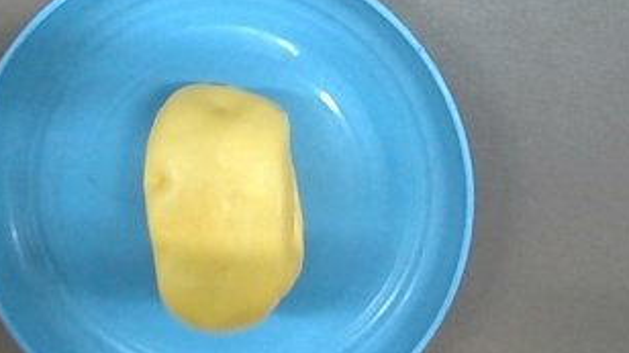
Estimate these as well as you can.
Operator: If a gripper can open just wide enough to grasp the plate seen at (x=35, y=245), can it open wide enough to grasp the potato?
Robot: yes
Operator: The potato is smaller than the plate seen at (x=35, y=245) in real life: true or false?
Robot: true
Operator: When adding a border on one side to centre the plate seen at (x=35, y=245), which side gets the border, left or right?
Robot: left
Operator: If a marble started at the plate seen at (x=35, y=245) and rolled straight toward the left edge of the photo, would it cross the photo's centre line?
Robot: no
